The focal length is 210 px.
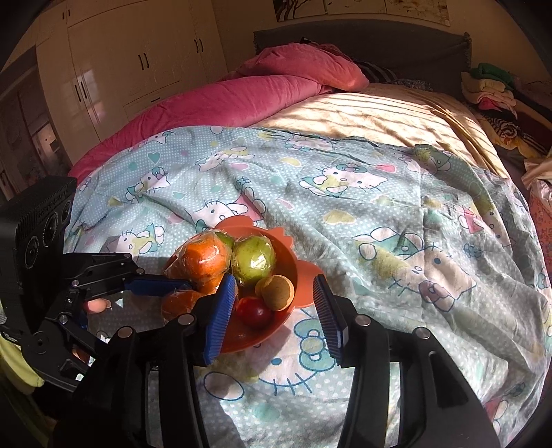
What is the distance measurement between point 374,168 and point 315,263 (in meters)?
0.217

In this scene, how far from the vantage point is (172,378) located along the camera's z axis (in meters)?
0.046

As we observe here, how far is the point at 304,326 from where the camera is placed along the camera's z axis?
149mm

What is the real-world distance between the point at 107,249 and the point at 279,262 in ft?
0.931

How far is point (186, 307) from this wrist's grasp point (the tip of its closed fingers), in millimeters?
66

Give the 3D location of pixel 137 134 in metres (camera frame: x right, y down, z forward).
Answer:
(-0.388, -0.265, 0.472)

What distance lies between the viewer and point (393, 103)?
626mm

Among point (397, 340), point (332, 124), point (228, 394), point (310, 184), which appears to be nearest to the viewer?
point (397, 340)

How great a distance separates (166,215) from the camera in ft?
0.971

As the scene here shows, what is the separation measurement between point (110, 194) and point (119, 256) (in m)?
0.278

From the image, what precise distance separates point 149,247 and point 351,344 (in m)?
0.277

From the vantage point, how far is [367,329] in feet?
0.225

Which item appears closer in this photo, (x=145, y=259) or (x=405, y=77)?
(x=145, y=259)

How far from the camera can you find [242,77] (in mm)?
838

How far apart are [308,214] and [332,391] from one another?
18.6 centimetres

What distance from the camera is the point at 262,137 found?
446 millimetres

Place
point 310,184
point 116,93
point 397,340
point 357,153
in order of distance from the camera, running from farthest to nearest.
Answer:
point 116,93, point 357,153, point 310,184, point 397,340

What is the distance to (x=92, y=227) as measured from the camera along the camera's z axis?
32.6 cm

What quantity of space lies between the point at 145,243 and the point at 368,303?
28.6 cm

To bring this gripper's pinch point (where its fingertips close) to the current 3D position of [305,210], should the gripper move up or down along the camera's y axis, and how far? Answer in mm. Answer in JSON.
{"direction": "up", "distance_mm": 57}

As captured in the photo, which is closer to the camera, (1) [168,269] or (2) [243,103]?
(1) [168,269]

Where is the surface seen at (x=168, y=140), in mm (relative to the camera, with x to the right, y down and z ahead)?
(-235, -195, 405)

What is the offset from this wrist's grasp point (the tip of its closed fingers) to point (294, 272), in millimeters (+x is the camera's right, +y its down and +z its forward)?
(17, 1, 46)

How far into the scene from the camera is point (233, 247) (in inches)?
7.68

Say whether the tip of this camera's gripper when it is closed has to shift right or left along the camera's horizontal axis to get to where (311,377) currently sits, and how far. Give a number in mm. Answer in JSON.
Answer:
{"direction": "right", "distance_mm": 26}

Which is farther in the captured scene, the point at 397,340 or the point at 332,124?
the point at 332,124

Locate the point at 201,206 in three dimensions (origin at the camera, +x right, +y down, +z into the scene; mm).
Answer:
(-102, -30, 290)
